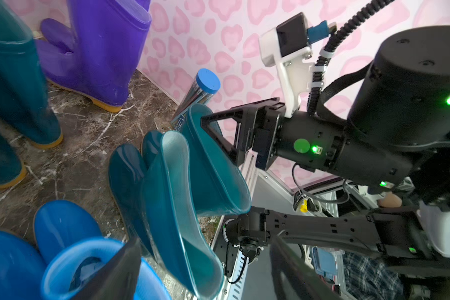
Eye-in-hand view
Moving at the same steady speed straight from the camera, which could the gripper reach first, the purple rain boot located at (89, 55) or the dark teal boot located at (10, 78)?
the dark teal boot
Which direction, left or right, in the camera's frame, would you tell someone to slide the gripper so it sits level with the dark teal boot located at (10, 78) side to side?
left
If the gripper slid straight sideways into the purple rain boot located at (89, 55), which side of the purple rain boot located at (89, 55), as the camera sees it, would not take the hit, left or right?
left
